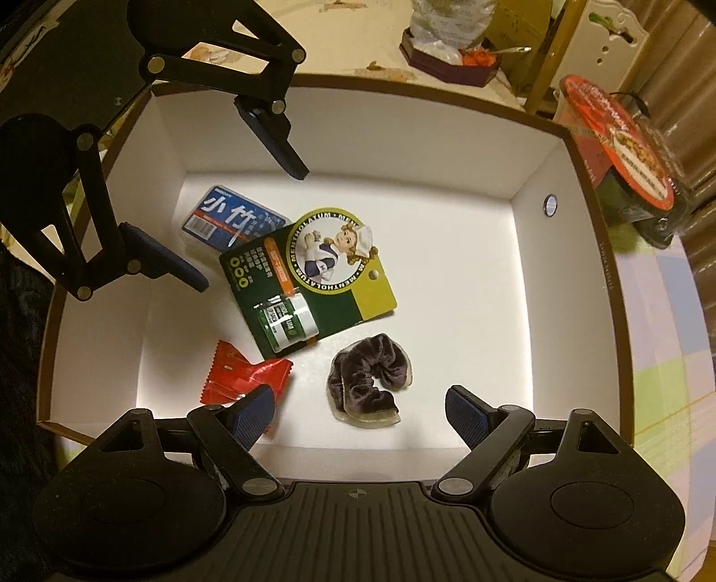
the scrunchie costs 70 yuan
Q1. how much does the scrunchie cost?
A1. 70 yuan

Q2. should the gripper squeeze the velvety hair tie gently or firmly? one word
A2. gently

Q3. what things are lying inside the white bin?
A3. there's a blue packet, a green card with a small jar or tube on it, a red wrapped piece and a dark scrunchie.

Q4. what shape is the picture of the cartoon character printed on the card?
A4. it's a circle.

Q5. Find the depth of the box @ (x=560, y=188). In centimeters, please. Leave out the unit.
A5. 22.6

